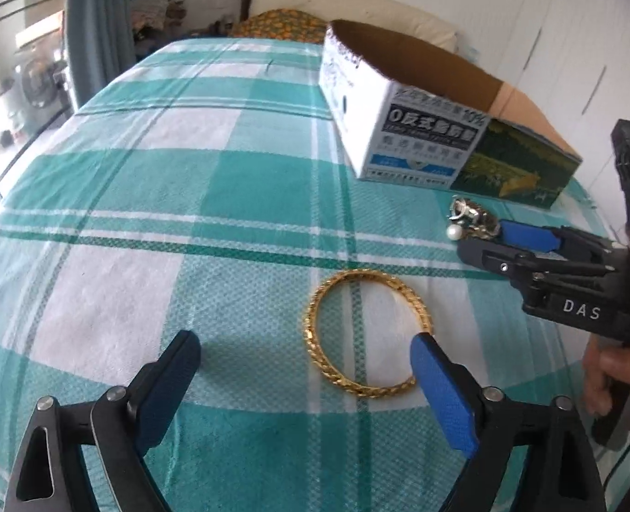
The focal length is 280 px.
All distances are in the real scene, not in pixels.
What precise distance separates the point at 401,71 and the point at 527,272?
1.022ft

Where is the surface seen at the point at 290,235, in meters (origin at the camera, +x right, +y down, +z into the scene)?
(-0.014, -0.012, 0.161)

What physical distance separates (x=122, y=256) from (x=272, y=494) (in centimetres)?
13.7

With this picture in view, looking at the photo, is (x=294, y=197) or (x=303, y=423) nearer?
(x=303, y=423)

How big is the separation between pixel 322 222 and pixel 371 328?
0.070m

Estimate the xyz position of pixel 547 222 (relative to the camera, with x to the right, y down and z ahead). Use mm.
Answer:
(271, -39, 247)

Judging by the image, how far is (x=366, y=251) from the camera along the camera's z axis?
16.5cm

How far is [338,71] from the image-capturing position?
21.3 cm

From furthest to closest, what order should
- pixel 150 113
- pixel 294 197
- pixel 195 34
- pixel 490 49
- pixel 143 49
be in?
pixel 490 49 → pixel 195 34 → pixel 143 49 → pixel 150 113 → pixel 294 197

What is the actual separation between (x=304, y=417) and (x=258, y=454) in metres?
0.025

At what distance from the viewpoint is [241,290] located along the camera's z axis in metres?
0.134

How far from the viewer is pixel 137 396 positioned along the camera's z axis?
0.063 meters

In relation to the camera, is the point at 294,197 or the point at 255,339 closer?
the point at 255,339

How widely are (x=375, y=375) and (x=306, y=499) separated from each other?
65 mm

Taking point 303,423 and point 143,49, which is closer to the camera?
point 303,423

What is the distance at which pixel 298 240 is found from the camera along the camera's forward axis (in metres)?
0.159

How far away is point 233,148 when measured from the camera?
0.201 metres

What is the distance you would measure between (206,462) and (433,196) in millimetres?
230

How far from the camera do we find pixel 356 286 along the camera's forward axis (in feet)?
0.486

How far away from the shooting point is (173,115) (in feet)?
0.726

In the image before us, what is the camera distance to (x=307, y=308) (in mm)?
135

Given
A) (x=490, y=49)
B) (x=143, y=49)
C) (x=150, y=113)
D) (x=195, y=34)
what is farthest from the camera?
(x=490, y=49)

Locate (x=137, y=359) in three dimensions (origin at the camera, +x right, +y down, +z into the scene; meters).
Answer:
(-0.078, 0.046, 0.102)
